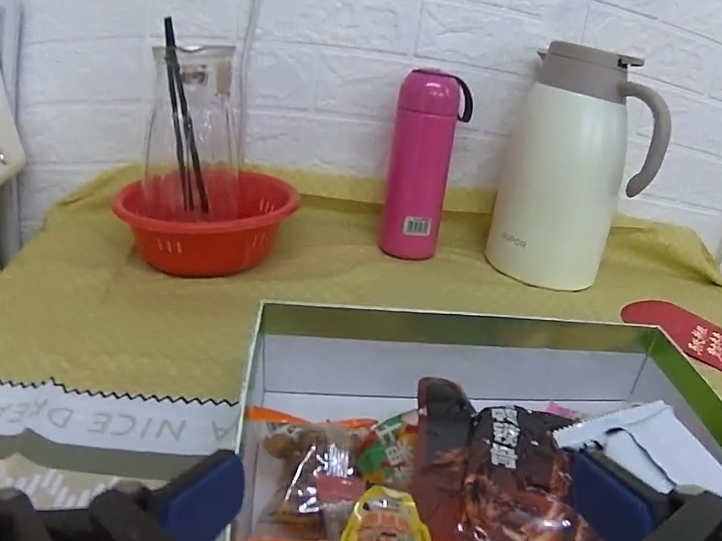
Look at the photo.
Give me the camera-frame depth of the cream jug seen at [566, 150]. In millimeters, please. 535 millimeters from the camera.
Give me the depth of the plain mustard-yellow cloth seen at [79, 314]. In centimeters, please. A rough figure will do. Roughly 40 centimeters.
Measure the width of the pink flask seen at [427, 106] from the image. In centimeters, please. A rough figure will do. Something like 6 centimeters.
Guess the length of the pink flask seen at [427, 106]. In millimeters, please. 200 millimeters or so.
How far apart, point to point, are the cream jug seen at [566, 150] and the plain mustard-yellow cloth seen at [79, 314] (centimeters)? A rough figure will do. About 48 centimeters, straight-line.
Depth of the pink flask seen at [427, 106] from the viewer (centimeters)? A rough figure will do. 53 centimeters or so.
